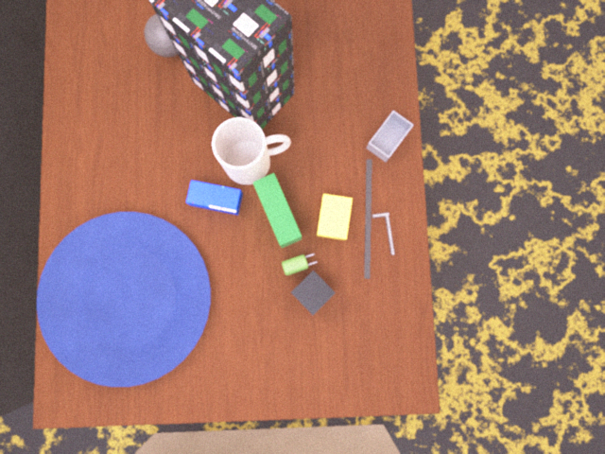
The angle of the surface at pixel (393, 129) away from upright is 90 deg.
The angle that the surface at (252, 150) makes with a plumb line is 90 deg.
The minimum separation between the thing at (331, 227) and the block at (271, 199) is 2.5cm.
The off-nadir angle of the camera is 7 deg.
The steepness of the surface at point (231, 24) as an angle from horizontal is 0 deg.
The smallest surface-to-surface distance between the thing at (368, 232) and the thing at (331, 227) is 2.3cm.
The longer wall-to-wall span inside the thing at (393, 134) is 6.3cm.
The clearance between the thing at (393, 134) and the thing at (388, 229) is 8.2cm.
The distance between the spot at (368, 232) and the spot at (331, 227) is 6.2cm.
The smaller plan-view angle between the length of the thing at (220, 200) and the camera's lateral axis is 11 deg.
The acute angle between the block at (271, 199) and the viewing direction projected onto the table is 24 deg.
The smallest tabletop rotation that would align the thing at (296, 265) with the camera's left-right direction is 19 deg.
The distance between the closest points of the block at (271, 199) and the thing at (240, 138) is 1.0cm.
